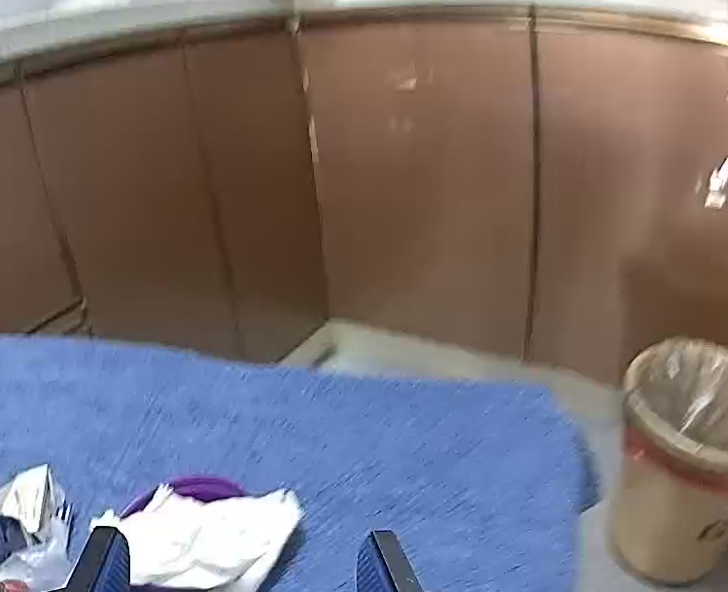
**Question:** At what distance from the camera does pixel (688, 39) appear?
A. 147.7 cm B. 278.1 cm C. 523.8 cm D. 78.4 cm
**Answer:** D

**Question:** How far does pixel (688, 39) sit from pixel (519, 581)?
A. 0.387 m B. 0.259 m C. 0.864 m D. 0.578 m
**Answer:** C

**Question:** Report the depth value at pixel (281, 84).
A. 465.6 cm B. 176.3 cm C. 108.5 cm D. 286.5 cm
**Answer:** C

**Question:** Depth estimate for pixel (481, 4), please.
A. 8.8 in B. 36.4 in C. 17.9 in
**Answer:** B

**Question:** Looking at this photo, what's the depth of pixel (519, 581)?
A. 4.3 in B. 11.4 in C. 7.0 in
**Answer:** B

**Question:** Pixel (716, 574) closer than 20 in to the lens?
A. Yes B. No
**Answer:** B

